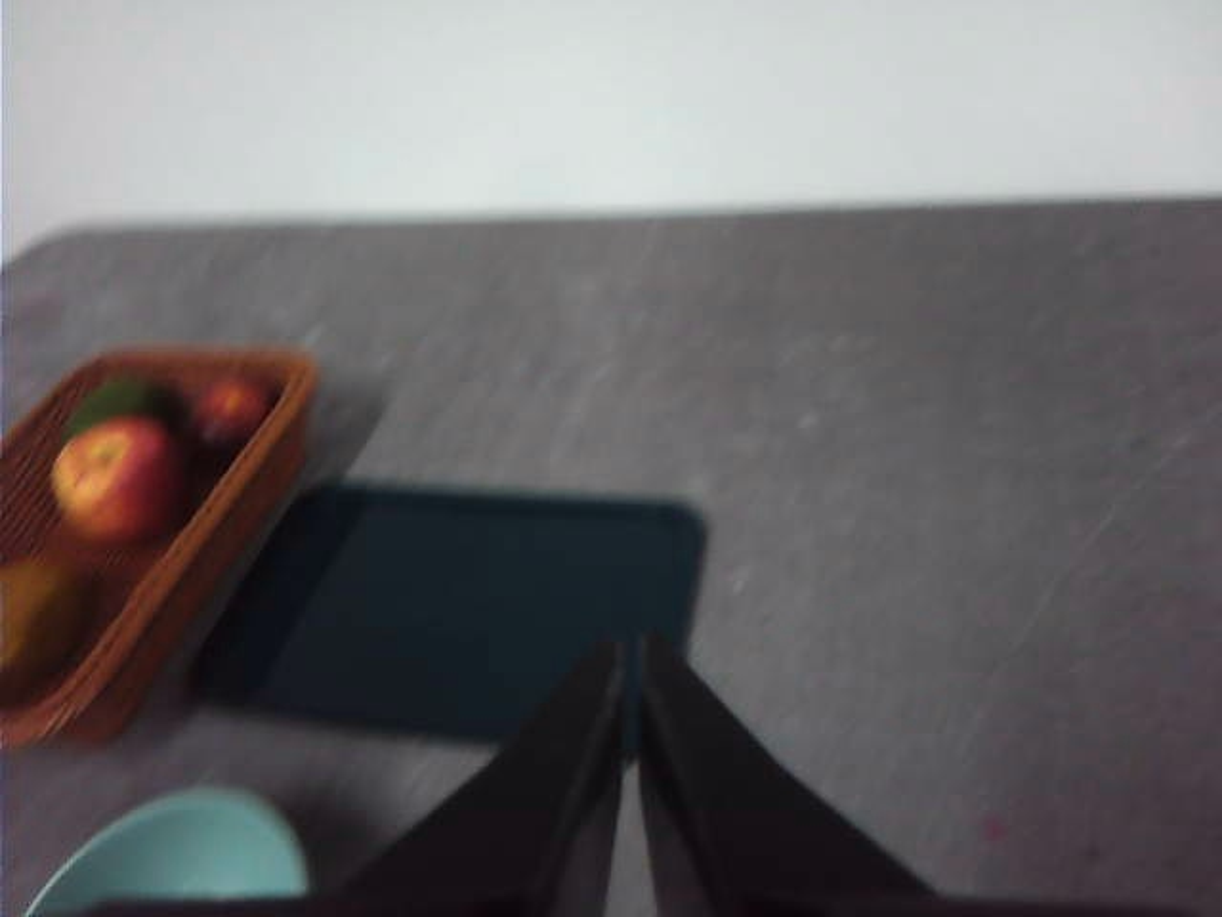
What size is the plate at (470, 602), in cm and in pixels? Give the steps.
True span ≈ 27.1 cm
Edges: (232, 602), (690, 628)
Apparent span = √((690 − 232)² + (628 − 602)²) = 459 px
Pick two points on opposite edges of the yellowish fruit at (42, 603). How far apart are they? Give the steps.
True span ≈ 6.4 cm
Edges: (42, 560), (42, 677)
Apparent span = 677 − 560 = 117 px
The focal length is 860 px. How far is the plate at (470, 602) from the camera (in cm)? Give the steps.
Distance = focal length × true span ÷ apparent span = 860 × 27.1 ÷ 459 = 50.8 cm
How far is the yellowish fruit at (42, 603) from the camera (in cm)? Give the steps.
Distance = focal length × true span ÷ apparent span = 860 × 6.4 ÷ 117 = 47.0 cm
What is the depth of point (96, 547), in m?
0.552
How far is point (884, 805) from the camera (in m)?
0.376
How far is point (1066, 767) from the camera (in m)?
0.377
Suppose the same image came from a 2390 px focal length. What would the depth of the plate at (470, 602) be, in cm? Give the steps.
Distance = focal length × true span ÷ apparent span = 2390 × 27.1 ÷ 459 = 141.1 cm
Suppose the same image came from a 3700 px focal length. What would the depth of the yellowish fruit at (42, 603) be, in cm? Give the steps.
Distance = focal length × true span ÷ apparent span = 3700 × 6.4 ÷ 117 = 202.4 cm
